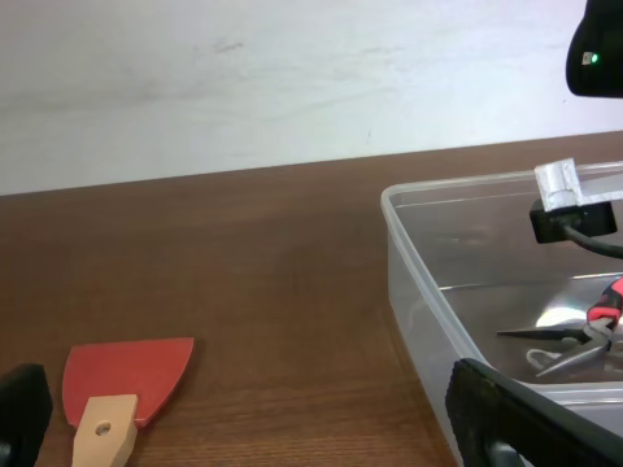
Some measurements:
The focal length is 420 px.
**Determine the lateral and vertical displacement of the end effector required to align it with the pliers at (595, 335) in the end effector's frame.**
Right: 0.232 meters / down: 0.112 meters.

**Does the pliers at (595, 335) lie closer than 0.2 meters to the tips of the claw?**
No.

